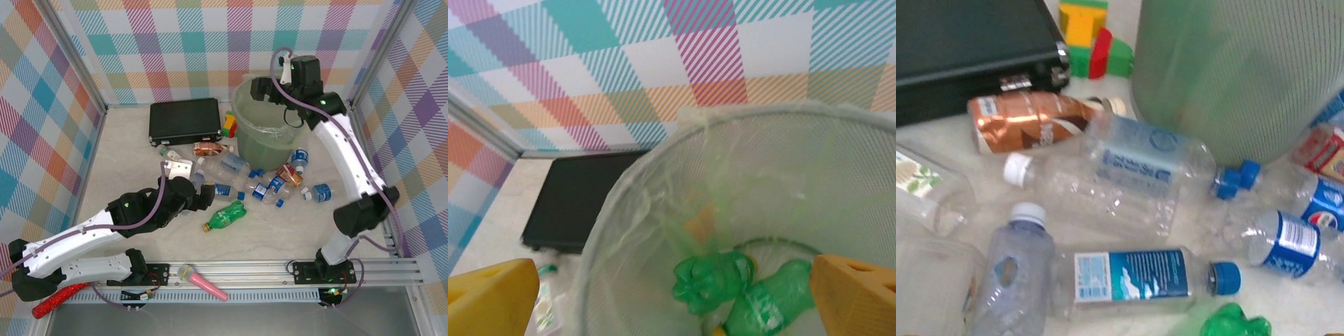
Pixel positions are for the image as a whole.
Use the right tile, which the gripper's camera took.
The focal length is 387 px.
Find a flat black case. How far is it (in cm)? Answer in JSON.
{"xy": [908, 33], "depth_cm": 39.3}
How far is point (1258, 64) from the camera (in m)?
0.299
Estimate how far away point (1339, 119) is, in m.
0.439
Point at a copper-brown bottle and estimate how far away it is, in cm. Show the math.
Location: (1021, 121)
Edge pixels: (1043, 91), (1051, 143)
Size in pixels = √((1051 - 1043)² + (143 - 91)²) = 53 px
Real size ≈ 5.3 cm
Distance from the camera = focal length × real size / size in pixels = 387 × 5.3 / 53 = 38.7 cm
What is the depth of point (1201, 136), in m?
0.390
